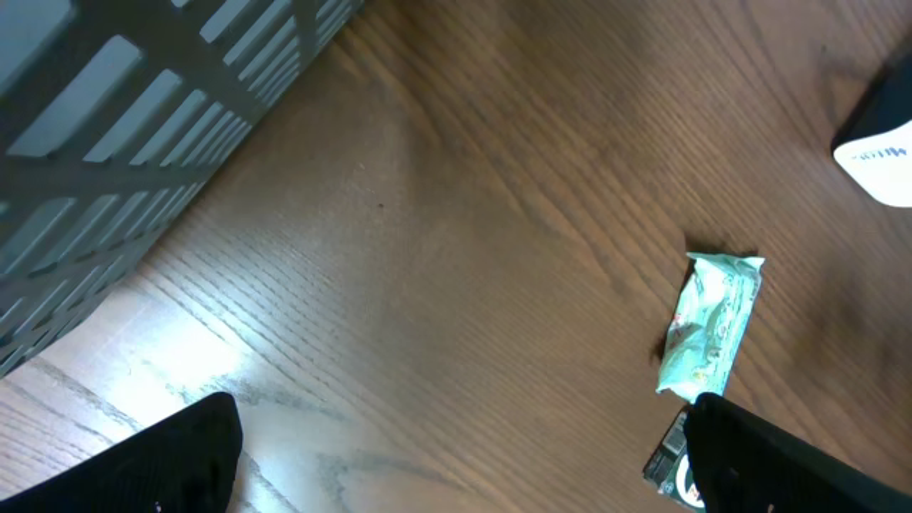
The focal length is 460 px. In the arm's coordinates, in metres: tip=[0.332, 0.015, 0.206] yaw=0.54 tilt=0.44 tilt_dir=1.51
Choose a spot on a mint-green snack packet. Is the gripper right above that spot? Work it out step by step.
Mint-green snack packet: pixel (720, 291)
Where the gripper would land: (373, 277)
Offset right in the picture ≈ 0.244 m
Offset up in the picture ≈ -0.012 m
Picture right, in the arm's axes = (cos(yaw), sin(yaw)) = (cos(0.54), sin(0.54)) = (0.858, 0.514)
Picture up, in the arm's axes = (-sin(yaw), cos(yaw)) = (-0.514, 0.858)
Move = offset right × picture right + offset up × picture up = 0.244 × (0.858, 0.514) + (-0.012) × (-0.514, 0.858) = (0.216, 0.115) m
Goal = tip + move = (0.332, 0.015) + (0.216, 0.115) = (0.548, 0.130) m
Length of the move = √(0.216² + 0.115²) = 0.245 m
Lined up (within 0.02 m)? 0.245 ≥ 0.02, so no
